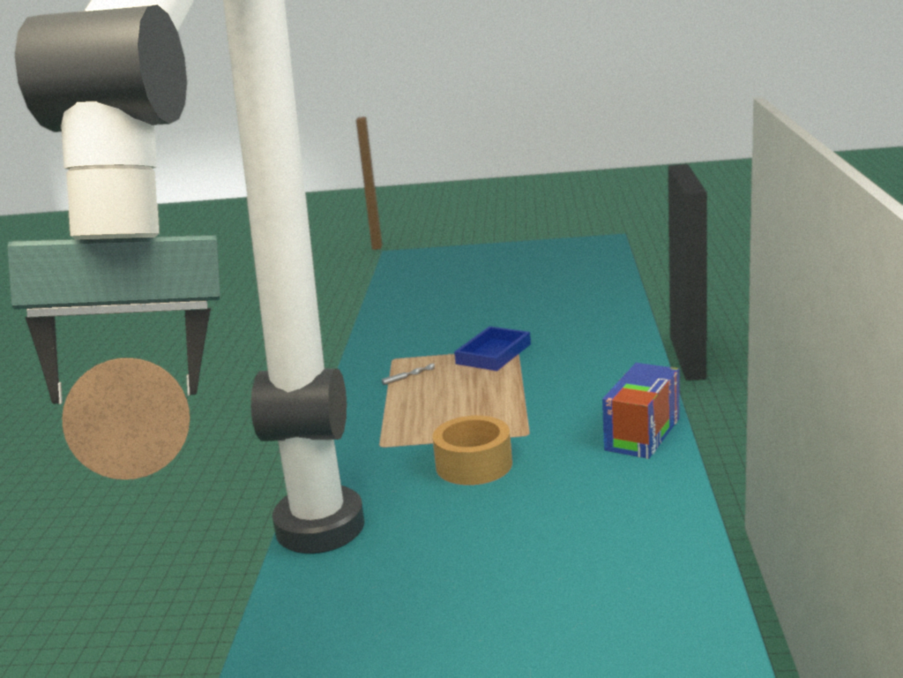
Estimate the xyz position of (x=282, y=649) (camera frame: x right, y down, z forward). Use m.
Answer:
(-0.173, 0.317, 1.056)

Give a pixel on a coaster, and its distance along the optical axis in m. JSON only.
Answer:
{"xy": [125, 418], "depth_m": 0.763}

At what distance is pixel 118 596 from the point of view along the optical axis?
8.210ft

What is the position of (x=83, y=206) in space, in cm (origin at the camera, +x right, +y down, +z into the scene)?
(-25.8, -9.3, 72.3)

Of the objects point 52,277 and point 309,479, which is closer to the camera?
point 52,277

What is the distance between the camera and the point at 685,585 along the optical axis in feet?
3.58

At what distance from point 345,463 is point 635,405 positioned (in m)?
0.40

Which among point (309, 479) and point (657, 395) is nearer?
point (309, 479)

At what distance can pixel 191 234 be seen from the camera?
215.74 inches

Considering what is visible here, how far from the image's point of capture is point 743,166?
5.72 meters

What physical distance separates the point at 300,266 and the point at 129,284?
39.1cm

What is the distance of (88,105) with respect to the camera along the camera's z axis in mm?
714

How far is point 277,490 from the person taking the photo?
290.3 centimetres

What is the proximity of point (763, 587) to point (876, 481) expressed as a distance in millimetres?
900

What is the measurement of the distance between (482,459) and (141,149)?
2.282 ft

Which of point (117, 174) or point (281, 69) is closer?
point (117, 174)

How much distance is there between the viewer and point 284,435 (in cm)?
117.0

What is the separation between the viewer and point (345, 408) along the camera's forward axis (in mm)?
1219
